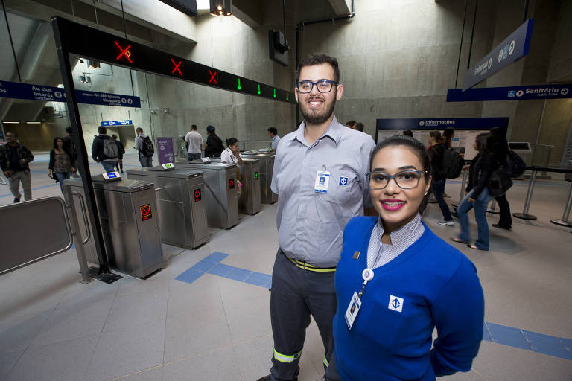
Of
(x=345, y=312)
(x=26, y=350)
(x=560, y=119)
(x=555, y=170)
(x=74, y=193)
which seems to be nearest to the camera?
(x=345, y=312)

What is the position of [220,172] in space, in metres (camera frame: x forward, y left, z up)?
(4.20, 1.04, 0.29)

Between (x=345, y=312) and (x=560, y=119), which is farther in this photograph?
(x=560, y=119)

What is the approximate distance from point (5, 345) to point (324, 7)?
11.1 m

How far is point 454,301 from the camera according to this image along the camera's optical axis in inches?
26.8

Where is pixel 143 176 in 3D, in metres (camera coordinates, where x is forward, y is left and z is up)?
(3.76, 2.03, 0.20)

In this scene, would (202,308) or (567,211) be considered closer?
(202,308)

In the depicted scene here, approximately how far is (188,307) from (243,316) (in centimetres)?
54

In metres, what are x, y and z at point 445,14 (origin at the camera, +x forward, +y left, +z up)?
(8.04, -4.87, 5.37)

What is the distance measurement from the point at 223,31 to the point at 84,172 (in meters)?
10.7

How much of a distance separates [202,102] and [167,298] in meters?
11.6

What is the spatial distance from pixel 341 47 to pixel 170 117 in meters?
9.08

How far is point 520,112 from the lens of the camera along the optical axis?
314 inches

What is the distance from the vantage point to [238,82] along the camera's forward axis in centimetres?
505

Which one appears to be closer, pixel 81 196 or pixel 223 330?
pixel 223 330

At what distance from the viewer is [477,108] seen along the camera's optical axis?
8.32 m

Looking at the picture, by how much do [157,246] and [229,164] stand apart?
1.72 meters

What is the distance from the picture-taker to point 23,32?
1080cm

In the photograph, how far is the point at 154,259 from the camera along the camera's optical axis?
297 centimetres

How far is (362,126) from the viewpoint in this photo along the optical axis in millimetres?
5422

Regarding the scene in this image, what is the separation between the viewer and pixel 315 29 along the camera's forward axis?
9.59 m

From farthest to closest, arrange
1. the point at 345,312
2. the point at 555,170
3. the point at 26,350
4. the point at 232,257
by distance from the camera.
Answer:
the point at 555,170, the point at 232,257, the point at 26,350, the point at 345,312

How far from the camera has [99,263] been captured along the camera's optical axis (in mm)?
2939
